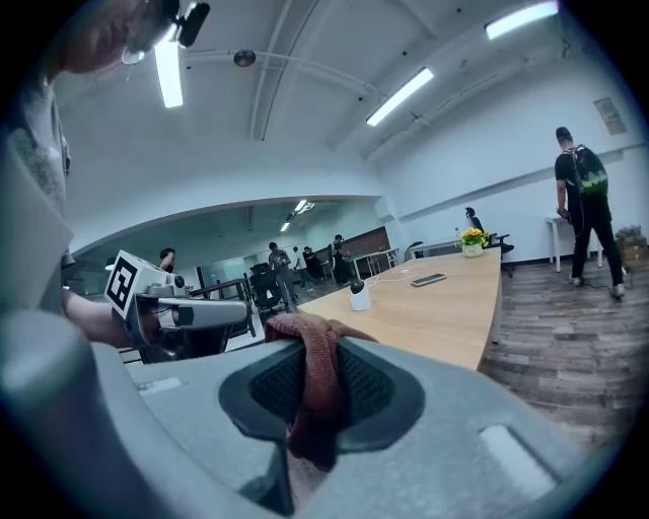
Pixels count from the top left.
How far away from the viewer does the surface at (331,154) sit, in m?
2.92 m.
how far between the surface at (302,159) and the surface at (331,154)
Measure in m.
0.74 m.
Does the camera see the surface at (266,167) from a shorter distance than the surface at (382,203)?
Yes.
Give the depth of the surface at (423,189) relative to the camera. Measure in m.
2.78 m.
